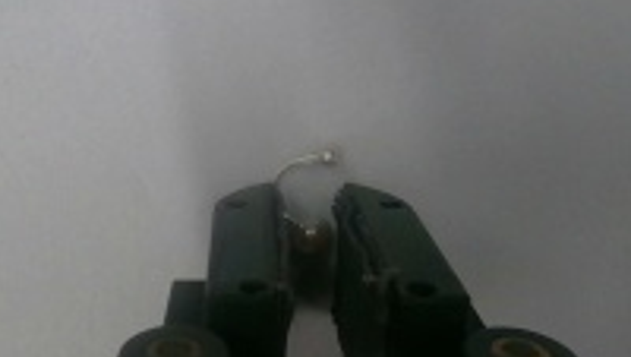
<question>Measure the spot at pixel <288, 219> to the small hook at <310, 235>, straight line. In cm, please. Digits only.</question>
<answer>0.8</answer>
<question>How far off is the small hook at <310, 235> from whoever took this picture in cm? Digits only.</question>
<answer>9.4</answer>
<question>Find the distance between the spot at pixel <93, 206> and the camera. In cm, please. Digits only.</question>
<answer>10.5</answer>
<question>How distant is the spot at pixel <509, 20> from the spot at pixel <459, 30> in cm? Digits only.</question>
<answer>0.8</answer>
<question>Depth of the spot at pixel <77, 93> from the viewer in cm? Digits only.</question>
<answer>10.0</answer>
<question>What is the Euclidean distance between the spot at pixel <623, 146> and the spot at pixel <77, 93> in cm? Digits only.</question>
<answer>8.5</answer>
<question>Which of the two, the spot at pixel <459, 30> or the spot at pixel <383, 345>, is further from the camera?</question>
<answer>spot at pixel <459, 30></answer>
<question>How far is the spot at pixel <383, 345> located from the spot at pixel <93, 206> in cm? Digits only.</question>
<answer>5.3</answer>
